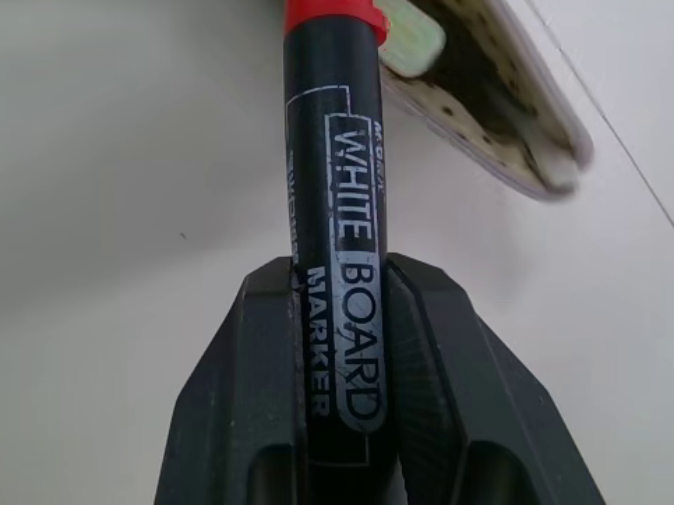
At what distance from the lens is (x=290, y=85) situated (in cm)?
9.3

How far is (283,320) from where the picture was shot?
69mm

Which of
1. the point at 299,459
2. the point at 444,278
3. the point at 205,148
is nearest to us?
the point at 299,459

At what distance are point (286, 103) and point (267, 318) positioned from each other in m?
0.042

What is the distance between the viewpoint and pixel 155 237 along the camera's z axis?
0.155 m

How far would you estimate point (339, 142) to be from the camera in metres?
0.087

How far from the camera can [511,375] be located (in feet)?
0.218

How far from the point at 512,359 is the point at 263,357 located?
30 mm

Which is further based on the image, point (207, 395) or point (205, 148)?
point (205, 148)

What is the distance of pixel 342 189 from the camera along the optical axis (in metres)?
0.086

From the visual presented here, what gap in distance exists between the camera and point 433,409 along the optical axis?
2.53 inches

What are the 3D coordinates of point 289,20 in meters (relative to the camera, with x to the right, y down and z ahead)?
(-0.008, -0.041, 0.095)

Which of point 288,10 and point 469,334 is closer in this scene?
point 469,334

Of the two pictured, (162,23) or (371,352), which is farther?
(162,23)

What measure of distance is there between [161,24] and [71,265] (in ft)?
0.279

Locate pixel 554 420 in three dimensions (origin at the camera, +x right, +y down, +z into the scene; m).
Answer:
(0.024, 0.019, 0.064)

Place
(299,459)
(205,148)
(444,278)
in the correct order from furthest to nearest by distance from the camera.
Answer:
1. (205,148)
2. (444,278)
3. (299,459)

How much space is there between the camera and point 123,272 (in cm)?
14.8

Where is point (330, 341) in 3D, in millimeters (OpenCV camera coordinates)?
(-1, 13, 79)

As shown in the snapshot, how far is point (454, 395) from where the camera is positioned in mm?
62

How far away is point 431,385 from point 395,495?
21 millimetres
